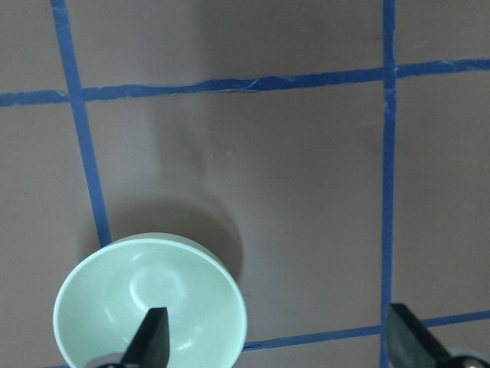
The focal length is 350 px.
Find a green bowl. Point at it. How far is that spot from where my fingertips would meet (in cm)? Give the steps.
Where the fingertips would meet: at (274, 312), depth ~ 16.0 cm
Green bowl: at (183, 300), depth ~ 30.5 cm
Forward = object depth - fingertip depth = 30.5 - 16.0 = 14.5 cm
Right of the fingertips ~ -6.7 cm
Down from the fingertips ~ 4.1 cm
Straight-line distance = sqrt(forward**2 + right**2 + down**2) = sqrt(14.5**2 + (-6.7)**2 + 4.1**2) = 16.5 cm
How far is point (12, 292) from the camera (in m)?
0.30
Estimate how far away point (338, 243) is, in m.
0.32
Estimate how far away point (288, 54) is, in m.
0.27
